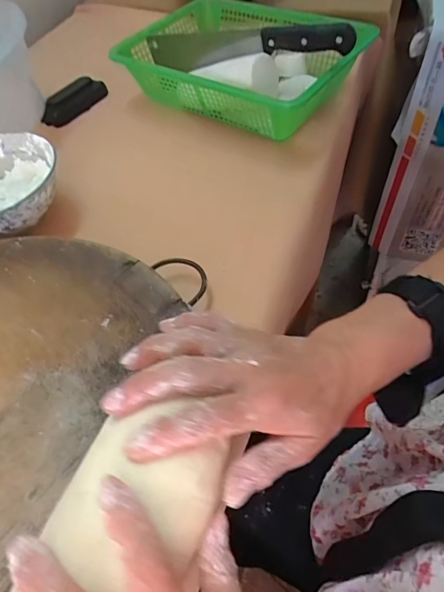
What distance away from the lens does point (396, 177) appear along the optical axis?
2.651 ft

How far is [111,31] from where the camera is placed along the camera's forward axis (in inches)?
33.89

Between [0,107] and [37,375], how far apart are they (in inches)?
18.18

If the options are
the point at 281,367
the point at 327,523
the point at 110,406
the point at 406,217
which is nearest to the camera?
the point at 110,406

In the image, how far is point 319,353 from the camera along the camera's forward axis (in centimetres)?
27.6

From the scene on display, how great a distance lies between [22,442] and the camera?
0.296 meters

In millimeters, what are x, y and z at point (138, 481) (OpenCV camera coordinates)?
(-40, 90, 208)

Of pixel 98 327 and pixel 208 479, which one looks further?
pixel 98 327

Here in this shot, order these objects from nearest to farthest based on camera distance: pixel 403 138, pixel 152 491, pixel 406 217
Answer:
pixel 152 491 → pixel 403 138 → pixel 406 217

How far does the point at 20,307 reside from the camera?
37.4cm

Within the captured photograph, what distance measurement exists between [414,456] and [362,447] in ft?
0.275

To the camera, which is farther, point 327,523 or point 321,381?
point 327,523

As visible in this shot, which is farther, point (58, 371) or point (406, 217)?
point (406, 217)

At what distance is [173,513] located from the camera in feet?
0.687

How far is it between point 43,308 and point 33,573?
0.753 ft

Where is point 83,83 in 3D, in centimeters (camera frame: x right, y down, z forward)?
(-21.0, -32.2, 65.5)

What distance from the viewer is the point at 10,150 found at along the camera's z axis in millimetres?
508

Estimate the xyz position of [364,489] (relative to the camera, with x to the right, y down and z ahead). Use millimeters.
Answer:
(136, 185, 413)

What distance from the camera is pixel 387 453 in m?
0.431

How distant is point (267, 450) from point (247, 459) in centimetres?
1.3

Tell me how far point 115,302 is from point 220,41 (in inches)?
15.98

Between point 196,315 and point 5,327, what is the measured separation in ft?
0.591

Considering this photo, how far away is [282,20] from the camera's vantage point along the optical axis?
0.645 metres
